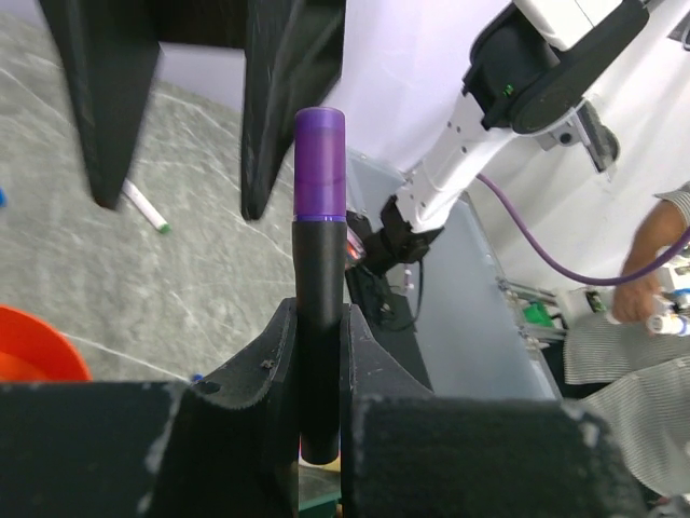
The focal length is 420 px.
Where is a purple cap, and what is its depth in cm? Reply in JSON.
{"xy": [319, 126], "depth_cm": 11.8}
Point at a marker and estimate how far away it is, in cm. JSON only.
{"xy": [319, 223], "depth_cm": 11.9}
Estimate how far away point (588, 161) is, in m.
1.271
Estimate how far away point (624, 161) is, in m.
1.263
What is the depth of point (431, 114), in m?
0.851
